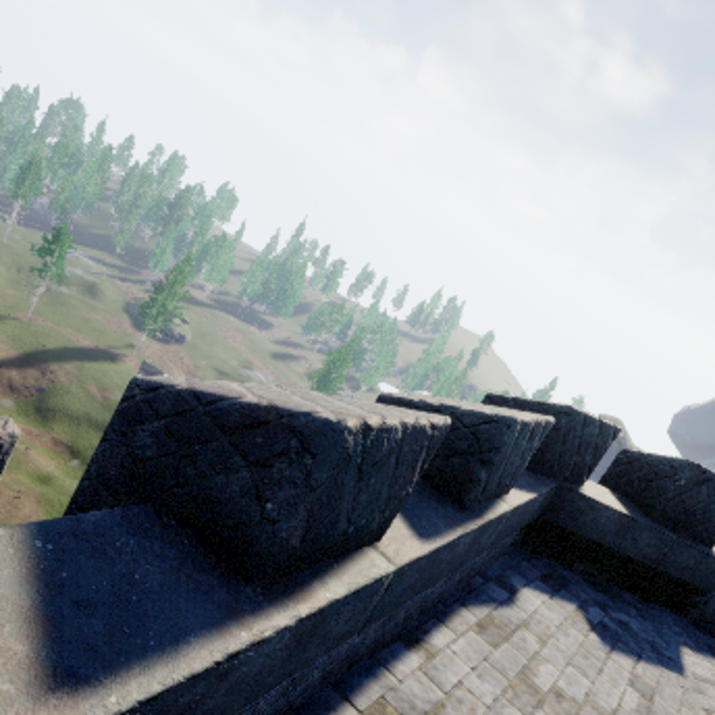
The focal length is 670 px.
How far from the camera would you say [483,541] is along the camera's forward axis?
5983mm

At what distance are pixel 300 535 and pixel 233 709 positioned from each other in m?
0.83

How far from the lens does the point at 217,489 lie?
3.21 metres

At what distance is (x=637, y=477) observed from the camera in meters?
9.90

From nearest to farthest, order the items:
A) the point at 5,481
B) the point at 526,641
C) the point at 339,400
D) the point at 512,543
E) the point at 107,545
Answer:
the point at 107,545, the point at 339,400, the point at 526,641, the point at 512,543, the point at 5,481

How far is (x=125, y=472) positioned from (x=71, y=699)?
1.52m

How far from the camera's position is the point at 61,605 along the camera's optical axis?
242 centimetres

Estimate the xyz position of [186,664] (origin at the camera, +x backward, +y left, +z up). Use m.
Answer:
(-2.45, 0.63, -1.15)

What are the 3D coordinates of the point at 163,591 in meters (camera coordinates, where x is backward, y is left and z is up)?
(-2.76, 0.80, -0.99)

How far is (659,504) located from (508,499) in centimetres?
405

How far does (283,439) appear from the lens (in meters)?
3.04

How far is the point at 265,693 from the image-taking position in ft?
10.6

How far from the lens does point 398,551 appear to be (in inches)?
165

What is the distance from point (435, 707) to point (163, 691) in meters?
3.05

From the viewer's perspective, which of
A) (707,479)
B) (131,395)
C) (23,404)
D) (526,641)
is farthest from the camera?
(23,404)

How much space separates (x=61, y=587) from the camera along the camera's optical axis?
251cm

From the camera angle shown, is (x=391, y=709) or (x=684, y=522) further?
(x=684, y=522)

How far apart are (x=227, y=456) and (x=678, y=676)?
6.89 meters

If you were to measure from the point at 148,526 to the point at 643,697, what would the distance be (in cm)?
584

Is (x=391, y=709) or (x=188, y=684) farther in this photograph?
(x=391, y=709)

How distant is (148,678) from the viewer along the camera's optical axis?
2.30 m

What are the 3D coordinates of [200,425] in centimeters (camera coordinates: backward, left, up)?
(-329, 75, -35)

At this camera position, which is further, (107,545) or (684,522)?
(684,522)
